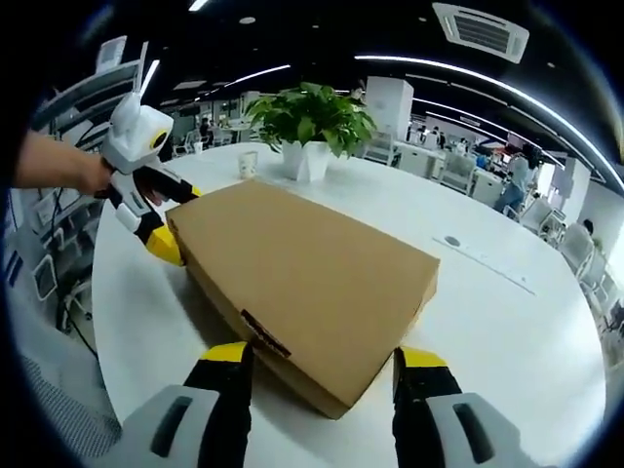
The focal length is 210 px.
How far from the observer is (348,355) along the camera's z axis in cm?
9.1

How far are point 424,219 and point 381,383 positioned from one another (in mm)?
417

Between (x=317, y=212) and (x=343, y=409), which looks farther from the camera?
(x=317, y=212)

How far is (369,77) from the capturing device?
3.839 m

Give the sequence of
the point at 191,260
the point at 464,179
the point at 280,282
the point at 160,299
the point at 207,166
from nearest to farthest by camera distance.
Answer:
1. the point at 280,282
2. the point at 191,260
3. the point at 160,299
4. the point at 207,166
5. the point at 464,179

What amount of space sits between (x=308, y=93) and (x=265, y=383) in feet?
1.845

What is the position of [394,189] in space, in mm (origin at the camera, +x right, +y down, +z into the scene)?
(242, -204, 639)

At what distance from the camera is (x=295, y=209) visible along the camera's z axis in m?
0.215

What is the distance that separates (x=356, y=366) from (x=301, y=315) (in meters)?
0.041

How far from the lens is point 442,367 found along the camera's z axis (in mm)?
74

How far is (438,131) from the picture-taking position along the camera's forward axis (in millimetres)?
4642

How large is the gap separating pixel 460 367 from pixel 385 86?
5774 millimetres

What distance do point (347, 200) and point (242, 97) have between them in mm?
6828

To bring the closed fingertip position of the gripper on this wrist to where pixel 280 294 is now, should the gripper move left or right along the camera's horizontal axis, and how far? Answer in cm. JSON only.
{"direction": "left", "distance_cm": 3.6}

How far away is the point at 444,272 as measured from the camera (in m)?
0.303

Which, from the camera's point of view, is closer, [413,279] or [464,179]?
[413,279]

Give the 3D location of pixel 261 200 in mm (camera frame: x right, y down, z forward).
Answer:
(-70, -59, 229)

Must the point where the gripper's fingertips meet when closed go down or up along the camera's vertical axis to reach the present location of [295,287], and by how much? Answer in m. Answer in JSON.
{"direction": "up", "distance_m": 0.033}

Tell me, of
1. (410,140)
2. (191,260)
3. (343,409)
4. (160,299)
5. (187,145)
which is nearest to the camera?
(343,409)

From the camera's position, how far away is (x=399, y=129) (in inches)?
164.76

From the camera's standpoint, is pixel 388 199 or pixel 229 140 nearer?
pixel 388 199

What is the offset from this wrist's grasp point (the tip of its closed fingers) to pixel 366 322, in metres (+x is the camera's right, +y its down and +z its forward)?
(0.013, -0.016, -0.020)

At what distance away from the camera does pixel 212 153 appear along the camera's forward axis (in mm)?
1071

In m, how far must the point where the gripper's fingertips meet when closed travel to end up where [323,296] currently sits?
0.030

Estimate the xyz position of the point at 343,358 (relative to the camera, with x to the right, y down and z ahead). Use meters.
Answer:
(0.010, 0.052, 0.090)

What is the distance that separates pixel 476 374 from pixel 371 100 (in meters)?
5.752

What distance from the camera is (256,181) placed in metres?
0.277
